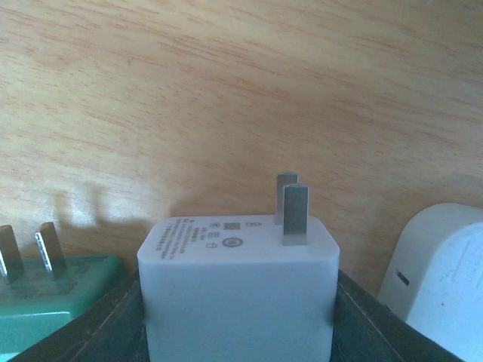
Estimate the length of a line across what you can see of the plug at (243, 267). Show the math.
Actual size ≈ 4.8 cm
Edge pixels: (139, 267), (337, 267)
Size in the image = 337 − 139 = 198 px
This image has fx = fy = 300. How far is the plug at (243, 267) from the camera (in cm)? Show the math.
Distance = focal length × actual size / size in the image = 300 × 4.8 / 198 = 7.3 cm
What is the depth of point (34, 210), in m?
0.093
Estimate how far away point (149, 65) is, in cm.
8.4
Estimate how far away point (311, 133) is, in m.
0.089
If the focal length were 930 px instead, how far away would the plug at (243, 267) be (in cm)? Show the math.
Distance = focal length × actual size / size in the image = 930 × 4.8 / 198 = 22.5 cm
